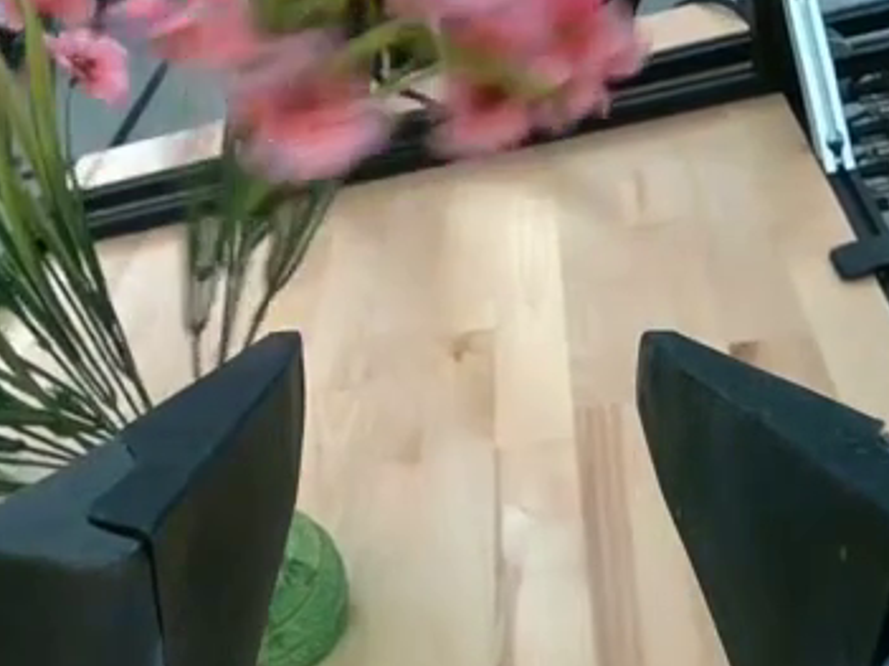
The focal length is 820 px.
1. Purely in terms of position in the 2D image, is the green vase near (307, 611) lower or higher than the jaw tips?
The green vase near (307, 611) is lower in the 2D image.
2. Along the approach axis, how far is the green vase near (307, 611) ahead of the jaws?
About 208 mm along the axis.
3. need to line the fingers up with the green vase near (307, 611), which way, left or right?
That's left.
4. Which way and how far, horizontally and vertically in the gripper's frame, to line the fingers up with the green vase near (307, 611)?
Shift 53 mm left and 243 mm down.
